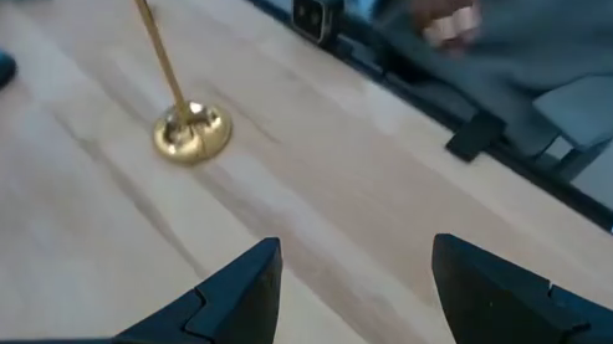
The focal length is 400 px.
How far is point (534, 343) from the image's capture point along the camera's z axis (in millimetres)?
63

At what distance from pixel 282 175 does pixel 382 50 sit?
0.17 meters

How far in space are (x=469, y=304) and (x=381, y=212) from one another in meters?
0.23

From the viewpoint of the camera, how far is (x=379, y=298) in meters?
0.27

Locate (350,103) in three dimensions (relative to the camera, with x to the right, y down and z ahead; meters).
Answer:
(0.040, -0.063, 0.374)

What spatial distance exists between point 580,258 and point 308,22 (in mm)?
311

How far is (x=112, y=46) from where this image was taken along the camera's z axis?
42.4cm

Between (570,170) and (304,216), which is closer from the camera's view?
(304,216)

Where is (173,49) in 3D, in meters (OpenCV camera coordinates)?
(-0.137, -0.127, 0.420)

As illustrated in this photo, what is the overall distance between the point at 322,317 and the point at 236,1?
14.36 inches

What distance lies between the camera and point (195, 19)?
1.471ft

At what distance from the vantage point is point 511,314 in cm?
6.9

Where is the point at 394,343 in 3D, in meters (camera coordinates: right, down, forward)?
(0.057, 0.111, 0.256)

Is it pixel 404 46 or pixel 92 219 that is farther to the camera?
pixel 404 46

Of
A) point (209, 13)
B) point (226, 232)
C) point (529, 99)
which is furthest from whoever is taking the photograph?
point (209, 13)

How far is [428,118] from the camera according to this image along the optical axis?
364 mm

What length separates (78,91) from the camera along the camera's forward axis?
0.39 metres

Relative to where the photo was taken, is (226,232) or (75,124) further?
(75,124)

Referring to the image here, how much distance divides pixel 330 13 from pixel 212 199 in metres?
0.20

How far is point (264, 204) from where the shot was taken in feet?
1.04

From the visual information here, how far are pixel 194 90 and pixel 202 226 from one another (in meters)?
0.15

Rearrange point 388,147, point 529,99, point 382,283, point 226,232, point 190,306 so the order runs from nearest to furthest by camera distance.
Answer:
point 190,306 < point 382,283 < point 226,232 < point 388,147 < point 529,99

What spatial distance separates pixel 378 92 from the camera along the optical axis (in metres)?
0.38
